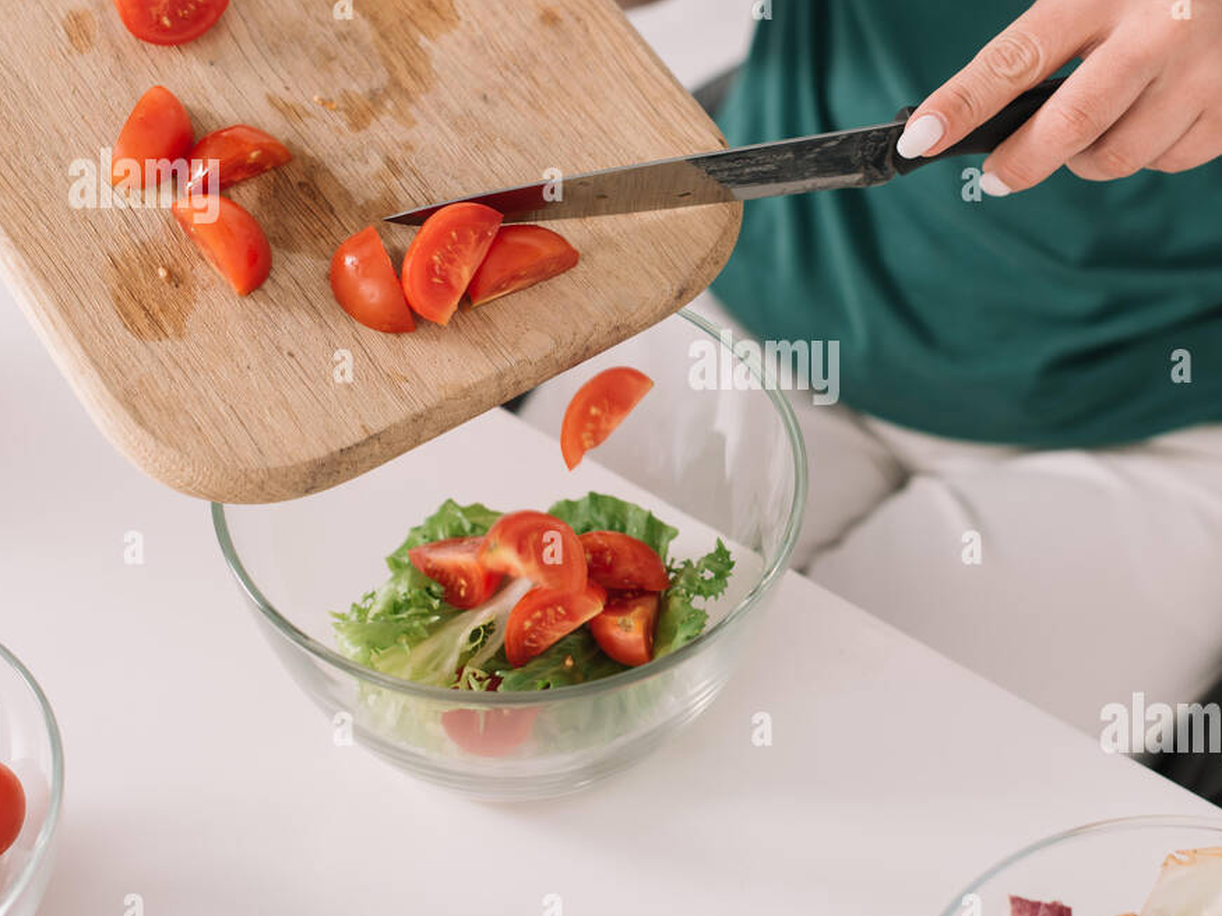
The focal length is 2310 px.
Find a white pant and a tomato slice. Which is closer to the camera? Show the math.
White pant: pixel (1071, 534), depth ≈ 119.2 cm
Tomato slice: pixel (447, 259), depth ≈ 86.3 cm
Depths: 86.3 < 119.2
Answer: tomato slice
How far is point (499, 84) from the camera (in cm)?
95.0
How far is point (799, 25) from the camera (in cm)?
127.7
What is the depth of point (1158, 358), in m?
1.235
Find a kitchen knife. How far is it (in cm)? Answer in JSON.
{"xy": [735, 171], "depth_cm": 89.3}
